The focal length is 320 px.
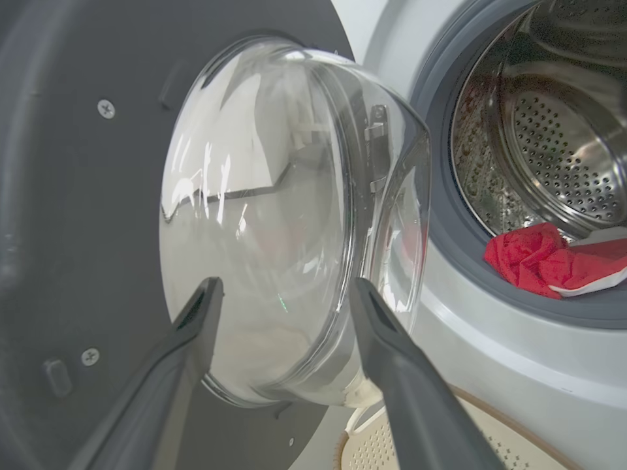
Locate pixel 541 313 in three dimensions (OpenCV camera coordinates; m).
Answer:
(0.258, 0.090, 0.384)

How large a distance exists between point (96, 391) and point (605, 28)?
0.76 meters

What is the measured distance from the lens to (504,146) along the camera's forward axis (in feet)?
2.31

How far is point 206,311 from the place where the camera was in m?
0.09

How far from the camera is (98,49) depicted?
125mm

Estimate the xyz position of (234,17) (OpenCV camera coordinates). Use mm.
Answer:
(-48, -130, 193)

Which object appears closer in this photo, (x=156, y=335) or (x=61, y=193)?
(x=61, y=193)

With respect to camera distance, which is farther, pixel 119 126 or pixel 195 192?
pixel 195 192

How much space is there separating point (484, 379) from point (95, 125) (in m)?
0.54

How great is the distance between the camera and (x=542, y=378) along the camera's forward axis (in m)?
0.39

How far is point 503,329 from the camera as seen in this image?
16.96 inches

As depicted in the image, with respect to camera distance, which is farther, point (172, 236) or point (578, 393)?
point (578, 393)

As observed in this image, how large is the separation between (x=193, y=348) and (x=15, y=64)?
12.5 centimetres

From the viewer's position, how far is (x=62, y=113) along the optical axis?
114 millimetres

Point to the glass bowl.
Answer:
[262,215]

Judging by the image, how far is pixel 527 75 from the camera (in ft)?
2.10

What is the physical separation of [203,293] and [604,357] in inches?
16.89

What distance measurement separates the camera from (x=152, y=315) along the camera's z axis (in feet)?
0.49
